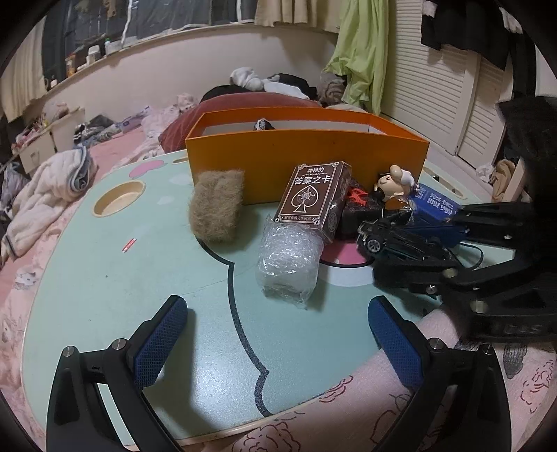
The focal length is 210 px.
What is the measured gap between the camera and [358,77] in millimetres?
783

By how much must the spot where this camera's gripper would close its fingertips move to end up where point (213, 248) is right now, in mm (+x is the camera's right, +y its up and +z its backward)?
(-47, 26, -20)

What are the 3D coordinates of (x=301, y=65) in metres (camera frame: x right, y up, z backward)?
(0.153, 1.123, -1.077)

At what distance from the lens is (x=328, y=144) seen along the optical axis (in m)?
0.16

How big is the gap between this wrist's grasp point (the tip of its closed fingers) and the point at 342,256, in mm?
52

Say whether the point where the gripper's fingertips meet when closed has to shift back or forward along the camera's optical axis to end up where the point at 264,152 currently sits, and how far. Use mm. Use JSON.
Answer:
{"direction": "forward", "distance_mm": 28}

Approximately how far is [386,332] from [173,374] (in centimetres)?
10.7

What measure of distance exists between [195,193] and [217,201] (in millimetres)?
20

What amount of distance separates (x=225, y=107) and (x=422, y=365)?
42.0 centimetres

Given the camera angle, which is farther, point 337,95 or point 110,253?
point 337,95

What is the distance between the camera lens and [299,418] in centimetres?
6.5

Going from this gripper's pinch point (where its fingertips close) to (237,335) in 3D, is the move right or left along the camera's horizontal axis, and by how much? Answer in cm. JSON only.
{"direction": "left", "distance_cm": 2.2}

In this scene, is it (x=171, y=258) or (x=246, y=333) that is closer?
(x=246, y=333)

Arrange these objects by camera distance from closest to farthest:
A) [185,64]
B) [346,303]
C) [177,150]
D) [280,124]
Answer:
[346,303], [280,124], [177,150], [185,64]

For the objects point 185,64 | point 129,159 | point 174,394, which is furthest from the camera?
point 185,64

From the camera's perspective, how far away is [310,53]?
1.02 m

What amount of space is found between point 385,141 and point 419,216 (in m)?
0.07

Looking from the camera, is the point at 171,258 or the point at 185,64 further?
the point at 185,64

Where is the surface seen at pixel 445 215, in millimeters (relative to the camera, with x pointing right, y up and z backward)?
(153, 19, -153)

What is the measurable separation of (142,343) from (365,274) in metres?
0.13

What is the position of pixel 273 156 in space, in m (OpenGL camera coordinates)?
(-0.004, 0.063, -0.162)

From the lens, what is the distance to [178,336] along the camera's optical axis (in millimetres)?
93

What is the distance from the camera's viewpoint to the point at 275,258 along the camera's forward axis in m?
0.12

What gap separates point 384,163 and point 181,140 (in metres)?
0.32

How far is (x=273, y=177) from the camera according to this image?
0.18m

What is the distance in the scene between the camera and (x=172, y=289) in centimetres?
12.3

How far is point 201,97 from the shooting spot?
42.88 inches
